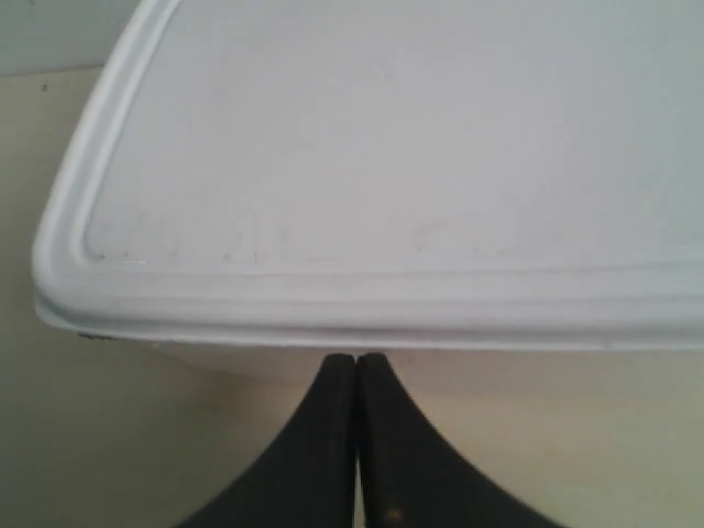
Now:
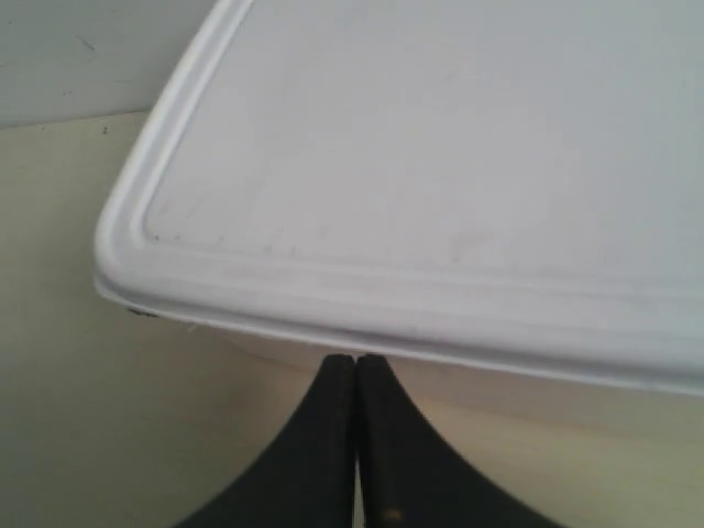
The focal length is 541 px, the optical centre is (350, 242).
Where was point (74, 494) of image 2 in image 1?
[25, 438]
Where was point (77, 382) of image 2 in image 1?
[27, 335]
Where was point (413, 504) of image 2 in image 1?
on the gripper
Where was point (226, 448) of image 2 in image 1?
[176, 389]
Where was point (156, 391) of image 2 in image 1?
[108, 340]
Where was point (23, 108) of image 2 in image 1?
out of view
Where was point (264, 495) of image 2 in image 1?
on the gripper
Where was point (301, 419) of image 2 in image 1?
on the gripper
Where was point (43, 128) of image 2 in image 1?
out of view
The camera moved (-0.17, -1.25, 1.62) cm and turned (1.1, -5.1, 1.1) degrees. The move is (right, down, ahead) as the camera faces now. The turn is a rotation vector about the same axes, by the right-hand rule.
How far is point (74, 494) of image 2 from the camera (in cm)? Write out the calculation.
Match in image 1: (25, 438)
Lens distortion: small
Without the rotation = (25, 438) rotated by (-1.1, 5.1, -1.1) degrees = (89, 446)
Shift in y = 446 - 494 = -48 px
Pixels from centre = 446 - 242 = 204 px
Depth = (focal length * move down - pixels from centre * move ahead) / shift = (541 * (-1.25) - 204 * 1.62) / (-48) = (-676.25 - 330.48) / (-48) = -1006.73 / (-48) = 21.0 cm
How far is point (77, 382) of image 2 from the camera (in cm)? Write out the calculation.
Match in image 1: (27, 335)
Lens distortion: small
Without the rotation = (27, 335) rotated by (-1.1, 5.1, -1.1) degrees = (90, 347)
Shift in y = 347 - 382 = -35 px
Pixels from centre = 347 - 242 = 105 px
Depth = (focal length * move down - pixels from centre * move ahead) / shift = (541 * (-1.25) - 105 * 1.62) / (-35) = (-676.25 - 170.1) / (-35) = -846.35 / (-35) = 24.2 cm
